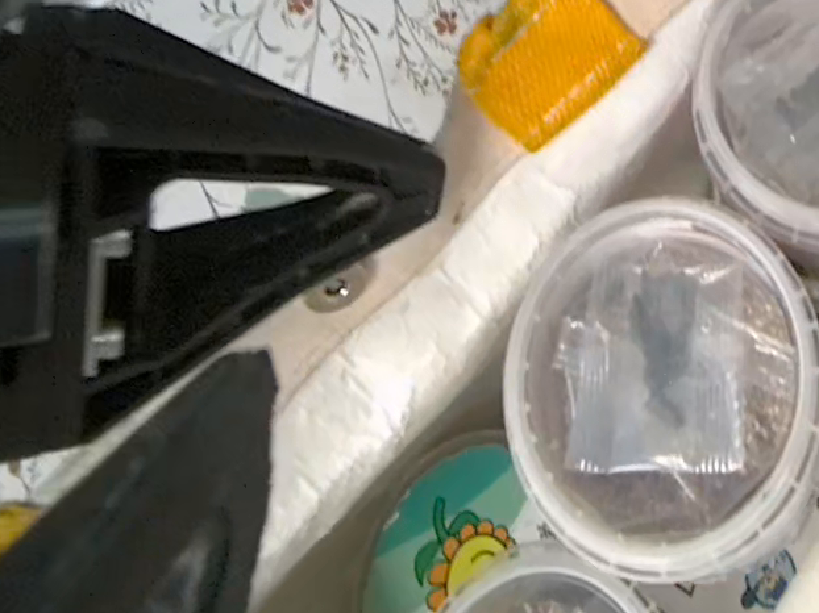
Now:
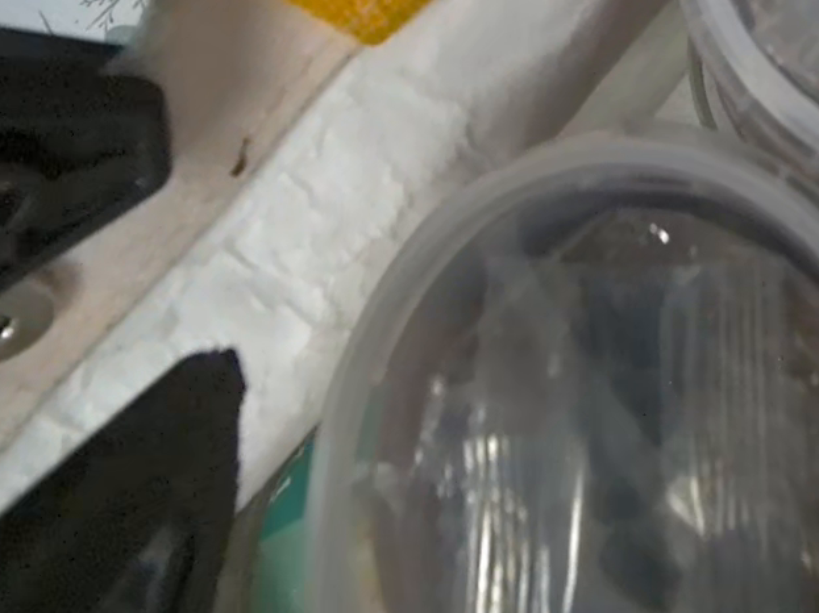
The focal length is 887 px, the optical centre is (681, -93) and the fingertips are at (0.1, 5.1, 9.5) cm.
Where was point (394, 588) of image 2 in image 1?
[542, 420]
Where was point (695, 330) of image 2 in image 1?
[696, 299]
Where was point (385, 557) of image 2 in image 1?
[538, 407]
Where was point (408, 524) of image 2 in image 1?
[551, 389]
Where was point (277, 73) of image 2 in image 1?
[481, 166]
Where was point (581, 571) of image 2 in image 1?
[638, 409]
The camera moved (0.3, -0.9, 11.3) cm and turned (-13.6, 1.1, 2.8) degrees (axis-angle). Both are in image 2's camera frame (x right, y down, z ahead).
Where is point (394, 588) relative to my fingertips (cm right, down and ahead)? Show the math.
In image 1: (542, 420)
Lens distortion: small
Corrected for the turn = (542, 420) rotated by (13.6, -1.1, -2.8) degrees = (557, 176)
Parallax in y = 176 − 588 = -412 px
Pixels from centre = 176 − (-93) = 269 px
Depth = (focal length × move down − pixels from centre × move ahead) / parallax = (887 × (-0.9) − 269 × 11.3) / (-412) = (-798.3 − 3039.7) / (-412) = -3838 / (-412) = 9.3 cm
Right of the camera ≈ -3.0 cm
Down from the camera ≈ 6.7 cm
Offset = (right, down, depth) − fingertips = (-3.0, 6.7, 9.3) − (0.1, 5.1, 9.5) = (-3.1, 1.6, -0.2) cm
Would closing now pinch that exact spot? maybe
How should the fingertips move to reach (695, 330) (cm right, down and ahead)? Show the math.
In image 1: (696, 299)
Lens distortion: small, but non-square pixels can throw off triangulation
Depth by eye ≈ 9.3 cm
Right of the camera ≈ 0.1 cm
Down from the camera ≈ 4.2 cm
Offset = (right, down, depth) − fingertips = (0.1, 4.2, 9.3) − (0.1, 5.1, 9.5) = (0.0, -0.9, -0.2) cm
Would closing now pinch that exact spot? yes
